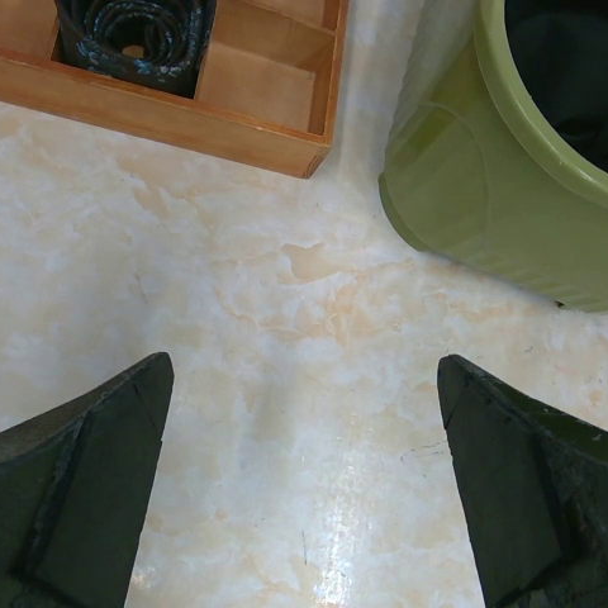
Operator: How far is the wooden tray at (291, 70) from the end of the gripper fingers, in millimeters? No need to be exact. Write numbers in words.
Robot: Two hundred ninety-eight millimetres
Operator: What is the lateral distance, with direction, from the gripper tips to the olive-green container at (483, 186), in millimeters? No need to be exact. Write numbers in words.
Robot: Right: ninety-five millimetres
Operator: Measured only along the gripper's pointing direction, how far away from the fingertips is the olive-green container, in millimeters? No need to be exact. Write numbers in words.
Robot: One hundred forty millimetres
